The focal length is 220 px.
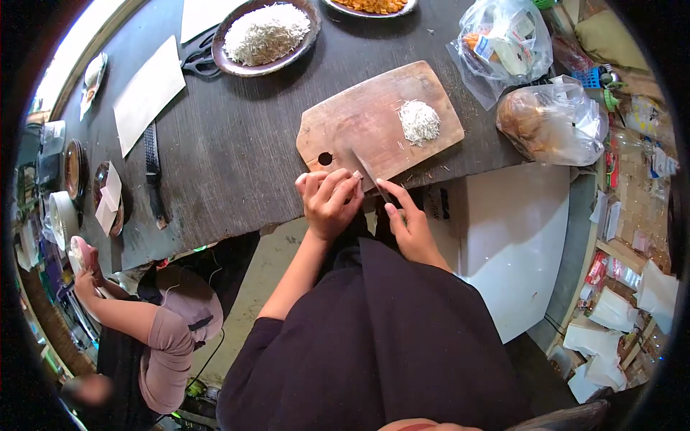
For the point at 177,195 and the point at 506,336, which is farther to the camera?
the point at 506,336

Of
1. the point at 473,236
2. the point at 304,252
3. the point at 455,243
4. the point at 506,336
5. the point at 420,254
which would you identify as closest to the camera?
the point at 420,254

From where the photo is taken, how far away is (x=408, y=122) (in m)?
0.313

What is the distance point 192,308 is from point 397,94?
2.428 feet

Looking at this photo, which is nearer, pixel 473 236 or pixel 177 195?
pixel 177 195

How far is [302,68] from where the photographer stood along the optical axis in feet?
0.948

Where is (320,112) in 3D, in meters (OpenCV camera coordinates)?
(-0.042, -0.169, 0.304)

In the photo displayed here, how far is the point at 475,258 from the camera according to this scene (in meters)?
0.535

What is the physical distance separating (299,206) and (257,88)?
219 mm

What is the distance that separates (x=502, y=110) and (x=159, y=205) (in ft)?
2.337

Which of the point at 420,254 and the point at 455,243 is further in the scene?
the point at 455,243

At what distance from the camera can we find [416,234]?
0.312 metres

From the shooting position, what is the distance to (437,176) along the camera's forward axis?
1.193ft

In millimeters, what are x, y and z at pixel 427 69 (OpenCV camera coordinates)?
(136, -264, 291)

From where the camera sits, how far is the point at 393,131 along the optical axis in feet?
1.055

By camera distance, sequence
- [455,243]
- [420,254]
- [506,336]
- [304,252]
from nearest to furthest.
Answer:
1. [420,254]
2. [304,252]
3. [455,243]
4. [506,336]

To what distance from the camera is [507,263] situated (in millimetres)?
558

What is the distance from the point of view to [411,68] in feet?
0.952

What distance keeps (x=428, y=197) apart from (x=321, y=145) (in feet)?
1.699

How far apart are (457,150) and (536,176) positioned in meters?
0.467

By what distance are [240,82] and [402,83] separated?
0.271m

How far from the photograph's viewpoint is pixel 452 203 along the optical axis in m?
0.564

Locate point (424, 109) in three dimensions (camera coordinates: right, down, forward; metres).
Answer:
(0.122, -0.183, 0.305)
